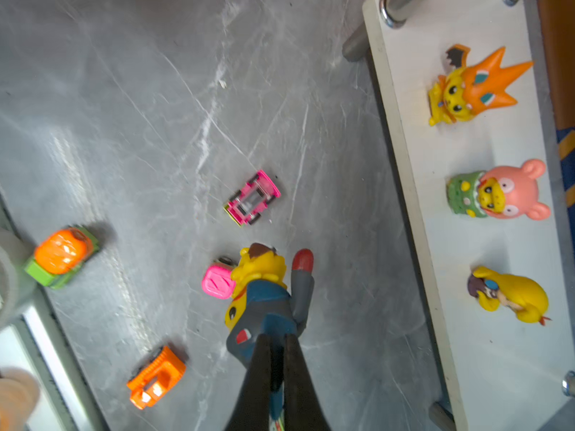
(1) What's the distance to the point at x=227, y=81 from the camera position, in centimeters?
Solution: ~23.3cm.
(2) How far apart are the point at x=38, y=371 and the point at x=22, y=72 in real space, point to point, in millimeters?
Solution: ~233mm.
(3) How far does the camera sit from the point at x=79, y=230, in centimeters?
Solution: ~18.7cm.
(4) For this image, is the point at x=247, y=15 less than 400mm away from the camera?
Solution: Yes.
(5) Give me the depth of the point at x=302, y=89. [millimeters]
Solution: ~260mm.
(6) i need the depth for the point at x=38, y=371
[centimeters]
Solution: ~19.9cm.
